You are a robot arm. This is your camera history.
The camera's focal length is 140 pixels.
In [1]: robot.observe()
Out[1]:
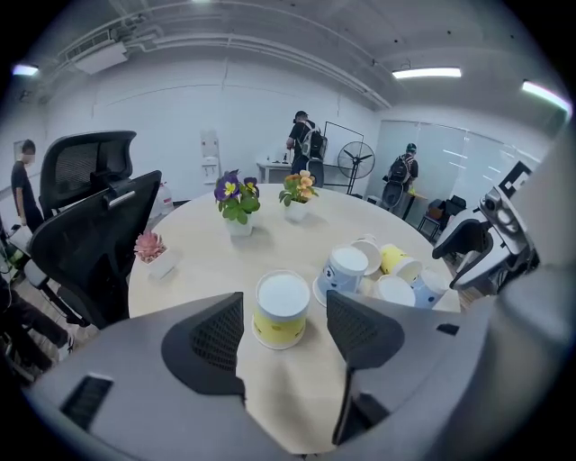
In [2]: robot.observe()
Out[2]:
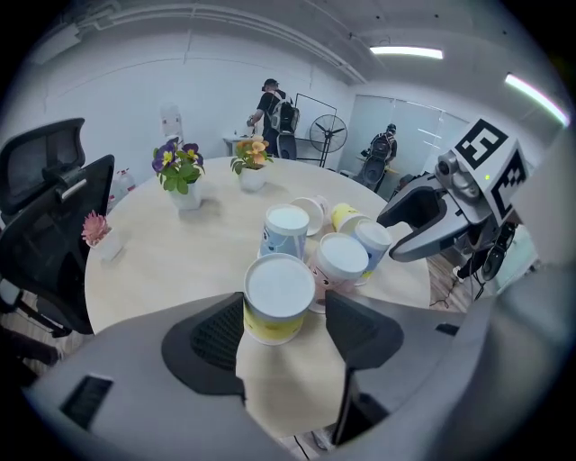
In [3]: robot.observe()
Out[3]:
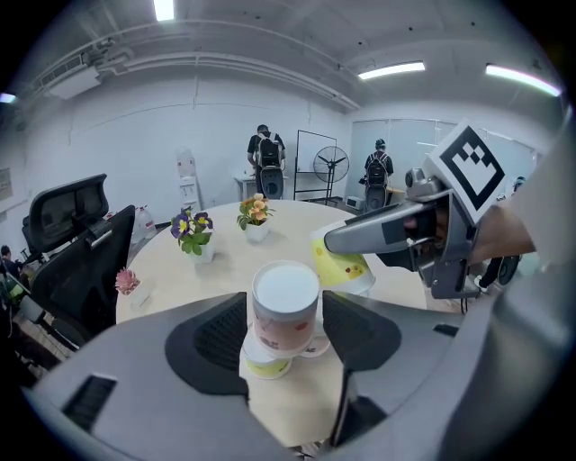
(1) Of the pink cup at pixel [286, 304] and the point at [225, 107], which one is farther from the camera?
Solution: The point at [225, 107]
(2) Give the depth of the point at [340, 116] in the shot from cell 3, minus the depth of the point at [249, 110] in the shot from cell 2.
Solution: 114.2cm
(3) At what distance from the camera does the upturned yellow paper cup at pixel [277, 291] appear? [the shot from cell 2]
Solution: Approx. 8.9cm
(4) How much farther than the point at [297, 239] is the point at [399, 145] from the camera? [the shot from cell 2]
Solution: Approx. 208.3cm
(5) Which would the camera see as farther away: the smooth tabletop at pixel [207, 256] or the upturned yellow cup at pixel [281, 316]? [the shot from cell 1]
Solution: The smooth tabletop
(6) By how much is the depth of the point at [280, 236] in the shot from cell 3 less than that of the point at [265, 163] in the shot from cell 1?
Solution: 174.8cm
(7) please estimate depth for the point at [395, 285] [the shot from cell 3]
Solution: Approx. 27.3cm
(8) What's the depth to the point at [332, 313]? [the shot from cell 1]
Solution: Approx. 8.4cm
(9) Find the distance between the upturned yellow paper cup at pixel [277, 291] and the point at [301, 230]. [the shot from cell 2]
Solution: Approx. 7.8cm
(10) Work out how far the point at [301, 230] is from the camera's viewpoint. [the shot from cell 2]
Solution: Approx. 15.0cm
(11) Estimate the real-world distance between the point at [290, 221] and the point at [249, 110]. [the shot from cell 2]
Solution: Approx. 283.6cm
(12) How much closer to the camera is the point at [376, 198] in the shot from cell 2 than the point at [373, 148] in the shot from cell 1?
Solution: 269.3cm
